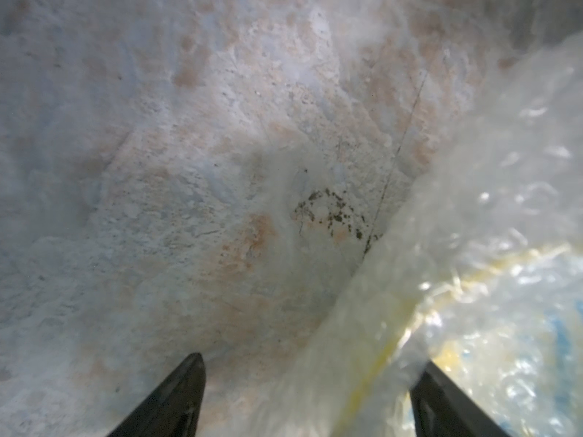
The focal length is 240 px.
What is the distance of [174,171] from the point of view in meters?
0.094

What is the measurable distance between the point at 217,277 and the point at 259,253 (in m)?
0.019

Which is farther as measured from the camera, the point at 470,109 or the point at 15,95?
the point at 470,109

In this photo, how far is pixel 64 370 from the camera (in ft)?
0.313

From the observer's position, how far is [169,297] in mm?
98

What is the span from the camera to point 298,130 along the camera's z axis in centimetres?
9.8

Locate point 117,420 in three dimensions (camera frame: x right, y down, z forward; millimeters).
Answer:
(-68, 74, 99)

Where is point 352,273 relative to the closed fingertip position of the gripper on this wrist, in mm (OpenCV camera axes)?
(22, -28, 13)

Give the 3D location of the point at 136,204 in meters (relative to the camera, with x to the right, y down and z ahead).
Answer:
(-0.057, -0.005, 0.094)

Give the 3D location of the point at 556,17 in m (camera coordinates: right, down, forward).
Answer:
(0.126, -0.089, 0.109)

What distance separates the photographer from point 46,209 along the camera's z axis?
90 mm

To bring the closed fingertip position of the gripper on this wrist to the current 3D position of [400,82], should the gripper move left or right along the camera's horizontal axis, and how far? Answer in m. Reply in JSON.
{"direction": "right", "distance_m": 0.041}

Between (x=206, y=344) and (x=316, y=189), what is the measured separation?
74mm

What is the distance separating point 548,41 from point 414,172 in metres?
0.090

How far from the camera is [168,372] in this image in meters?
0.100

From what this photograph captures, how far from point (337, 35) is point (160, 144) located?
0.078 metres

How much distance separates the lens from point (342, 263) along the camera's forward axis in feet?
0.349

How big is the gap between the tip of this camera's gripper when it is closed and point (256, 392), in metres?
0.031

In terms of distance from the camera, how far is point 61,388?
3.77 inches

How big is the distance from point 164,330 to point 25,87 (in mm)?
91

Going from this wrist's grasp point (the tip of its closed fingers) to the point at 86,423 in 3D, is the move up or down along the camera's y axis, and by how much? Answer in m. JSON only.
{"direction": "down", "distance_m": 0.022}

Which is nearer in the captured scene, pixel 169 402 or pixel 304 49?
pixel 169 402

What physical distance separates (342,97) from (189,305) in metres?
0.100

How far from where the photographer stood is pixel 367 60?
0.099 meters
